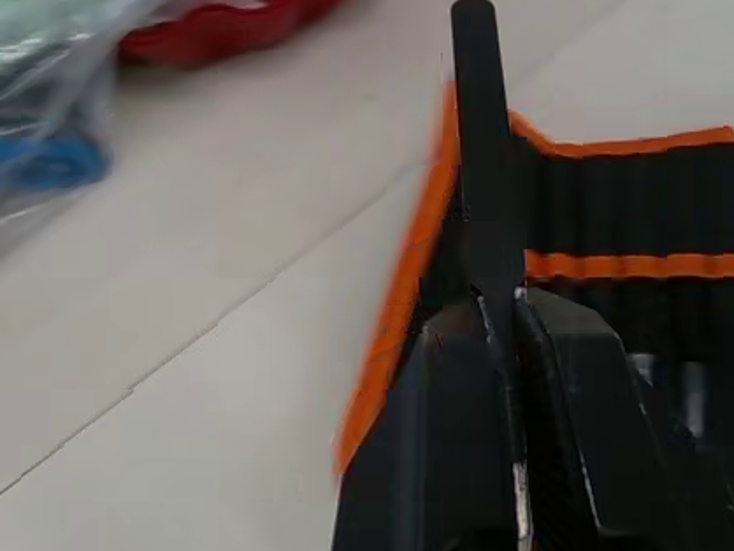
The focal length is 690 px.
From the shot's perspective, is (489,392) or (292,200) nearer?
(489,392)

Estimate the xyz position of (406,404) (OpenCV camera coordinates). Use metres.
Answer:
(0.004, 0.013, 0.069)

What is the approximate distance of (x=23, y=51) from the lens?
1.101ft

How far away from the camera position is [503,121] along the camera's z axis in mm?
118

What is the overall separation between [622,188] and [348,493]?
0.242 meters

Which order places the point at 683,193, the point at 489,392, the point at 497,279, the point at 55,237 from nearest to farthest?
the point at 489,392 < the point at 497,279 < the point at 683,193 < the point at 55,237

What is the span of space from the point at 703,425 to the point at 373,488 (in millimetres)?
177

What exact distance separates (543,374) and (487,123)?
0.193 feet

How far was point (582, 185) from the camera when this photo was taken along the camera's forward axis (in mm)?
279

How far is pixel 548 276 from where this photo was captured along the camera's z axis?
0.249 m

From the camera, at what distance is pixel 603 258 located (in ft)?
0.824

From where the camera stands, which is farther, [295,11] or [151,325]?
[295,11]

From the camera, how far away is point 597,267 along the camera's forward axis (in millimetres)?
249

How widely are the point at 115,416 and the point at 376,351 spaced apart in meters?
0.104

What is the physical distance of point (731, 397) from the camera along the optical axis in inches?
8.19

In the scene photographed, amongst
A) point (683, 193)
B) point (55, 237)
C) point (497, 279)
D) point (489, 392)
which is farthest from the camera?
point (55, 237)

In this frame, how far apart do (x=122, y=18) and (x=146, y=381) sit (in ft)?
0.612

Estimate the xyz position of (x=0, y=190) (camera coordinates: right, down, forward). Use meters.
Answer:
(-0.169, -0.040, 0.337)

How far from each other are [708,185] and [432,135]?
12.7 centimetres

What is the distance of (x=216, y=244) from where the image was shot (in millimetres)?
319

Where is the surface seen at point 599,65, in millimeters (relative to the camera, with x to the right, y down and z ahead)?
(116, -105, 333)

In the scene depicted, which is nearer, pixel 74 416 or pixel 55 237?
pixel 74 416

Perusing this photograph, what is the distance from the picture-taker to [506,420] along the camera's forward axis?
65mm
